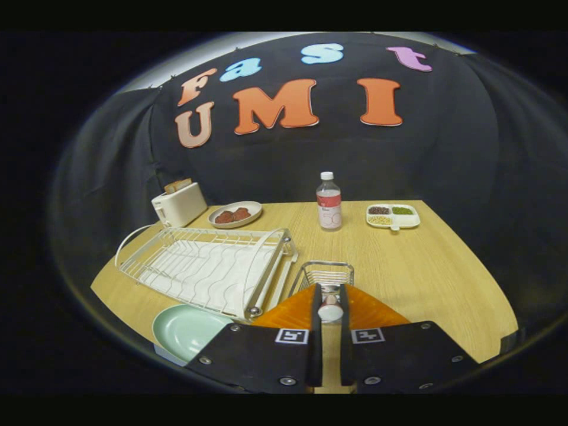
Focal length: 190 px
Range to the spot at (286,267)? 39.2 centimeters
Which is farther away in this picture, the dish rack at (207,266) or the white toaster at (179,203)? The white toaster
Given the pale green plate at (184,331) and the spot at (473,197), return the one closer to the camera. The pale green plate at (184,331)
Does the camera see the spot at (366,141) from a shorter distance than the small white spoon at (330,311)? Nope
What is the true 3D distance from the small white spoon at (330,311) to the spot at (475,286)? 36.5 centimeters
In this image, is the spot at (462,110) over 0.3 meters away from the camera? Yep
